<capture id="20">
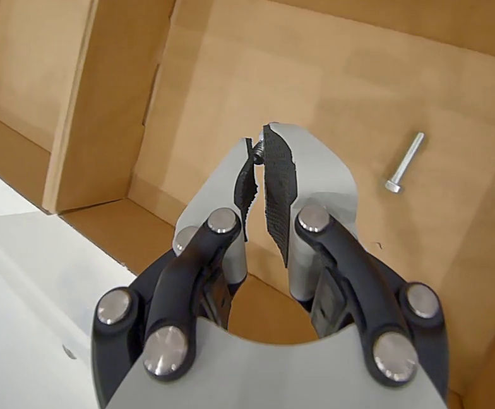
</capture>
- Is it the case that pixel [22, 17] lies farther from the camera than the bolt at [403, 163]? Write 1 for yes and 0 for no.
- 1
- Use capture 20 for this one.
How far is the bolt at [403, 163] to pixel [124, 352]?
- Roughly 16.6 centimeters.
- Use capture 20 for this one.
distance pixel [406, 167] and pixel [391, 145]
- ~1.8 centimeters
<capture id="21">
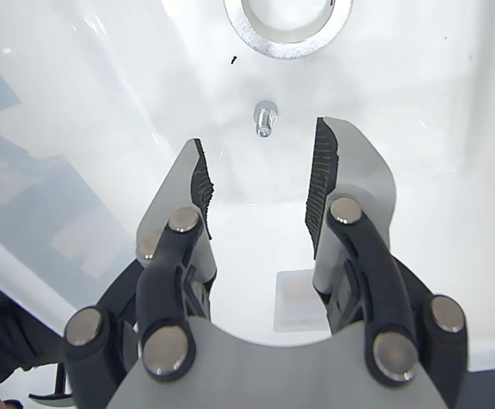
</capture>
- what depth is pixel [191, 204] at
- Looks like 10.0 centimeters.
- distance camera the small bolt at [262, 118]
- Maybe 15.0 centimeters.
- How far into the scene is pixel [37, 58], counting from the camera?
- It's 15.3 centimeters away.
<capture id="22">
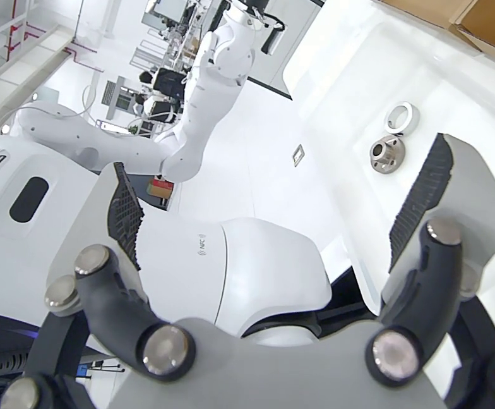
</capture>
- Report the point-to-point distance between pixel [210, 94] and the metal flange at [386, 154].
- It's about 38.9 centimeters.
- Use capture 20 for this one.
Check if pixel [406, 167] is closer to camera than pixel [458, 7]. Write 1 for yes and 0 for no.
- 0
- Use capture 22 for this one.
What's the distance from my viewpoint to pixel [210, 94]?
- Its depth is about 61.5 centimeters.
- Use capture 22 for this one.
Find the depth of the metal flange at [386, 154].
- Its depth is about 39.0 centimeters.
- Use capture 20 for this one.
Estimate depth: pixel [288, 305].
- Roughly 23.3 centimeters from the viewpoint.
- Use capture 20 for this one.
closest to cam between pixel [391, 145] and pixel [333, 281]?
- Pixel [333, 281] is closest.
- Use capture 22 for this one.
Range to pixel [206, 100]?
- Maybe 62.7 centimeters.
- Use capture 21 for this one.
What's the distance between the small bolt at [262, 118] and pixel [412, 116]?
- Close to 7.9 centimeters.
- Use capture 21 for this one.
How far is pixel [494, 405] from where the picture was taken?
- I'd say 72.0 centimeters.
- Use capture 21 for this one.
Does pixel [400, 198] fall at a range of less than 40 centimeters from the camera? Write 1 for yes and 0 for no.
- 1
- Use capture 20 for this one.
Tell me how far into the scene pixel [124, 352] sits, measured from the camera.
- Around 7.2 centimeters.
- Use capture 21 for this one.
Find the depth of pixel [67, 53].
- It's roughly 14.8 centimeters from the lens.
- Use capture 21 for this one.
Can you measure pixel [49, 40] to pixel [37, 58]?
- About 1.5 centimeters.
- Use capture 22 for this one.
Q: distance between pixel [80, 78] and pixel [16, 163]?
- 670.1 centimeters or so.
